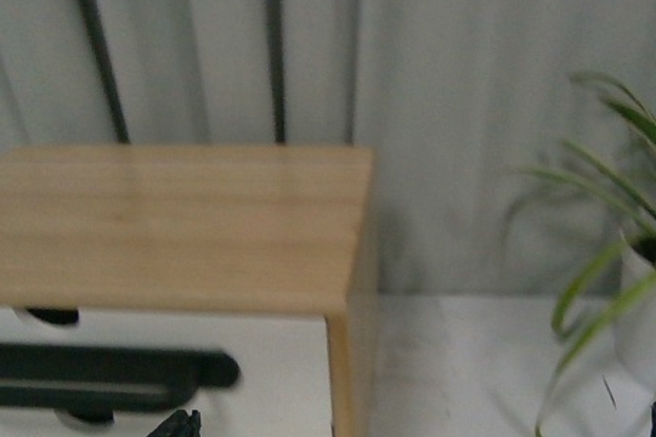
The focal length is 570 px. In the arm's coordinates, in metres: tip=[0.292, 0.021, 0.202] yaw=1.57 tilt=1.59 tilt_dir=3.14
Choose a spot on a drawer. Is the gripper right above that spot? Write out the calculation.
Drawer: pixel (272, 407)
Going straight down, the gripper lands: below the image
Offset right in the image ~ -0.064 m
Offset up in the image ~ 0.187 m
Image right, in the arm's axes = (cos(yaw), sin(yaw)) = (cos(1.57), sin(1.57)) = (0.001, 1.000)
Image up, in the arm's axes = (-sin(yaw), cos(yaw)) = (-1.000, 0.001)
Move = offset right * image right + offset up * image up = -0.064 * (0.001, 1.000) + 0.187 * (-1.000, 0.001) = (-0.187, -0.064) m
Target = tip + move = (0.292, 0.021) + (-0.187, -0.064) = (0.105, -0.043) m
Distance to move = sqrt((-0.187)**2 + (-0.064)**2) = 0.198 m
Lined up (within 0.02 m)? 0.198 >= 0.02, so no
